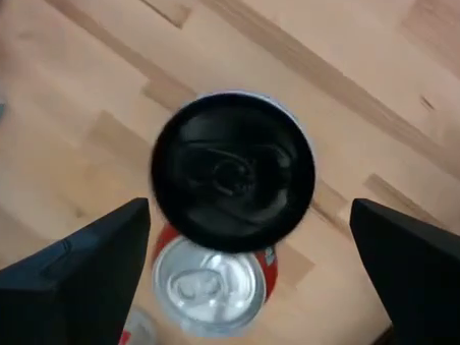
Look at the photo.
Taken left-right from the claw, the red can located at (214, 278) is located 0.017 meters to the left.
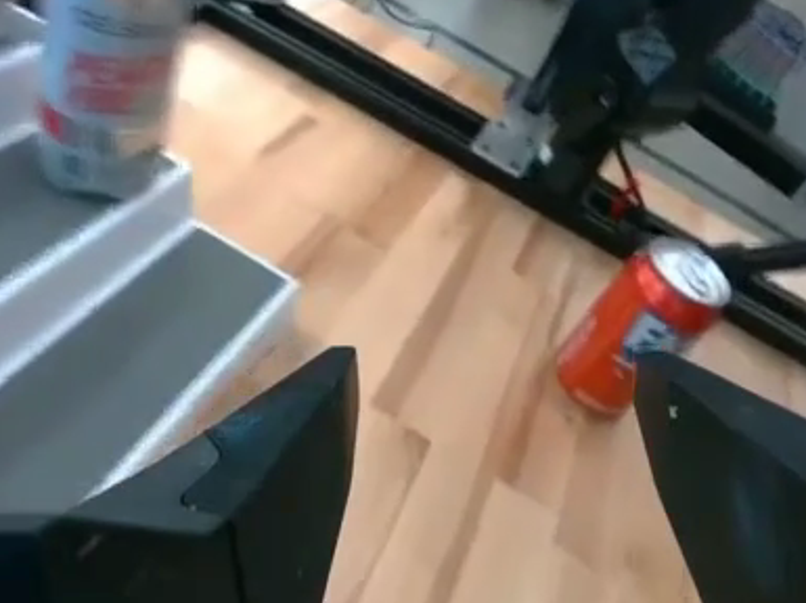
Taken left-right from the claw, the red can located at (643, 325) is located 0.114 meters to the right.
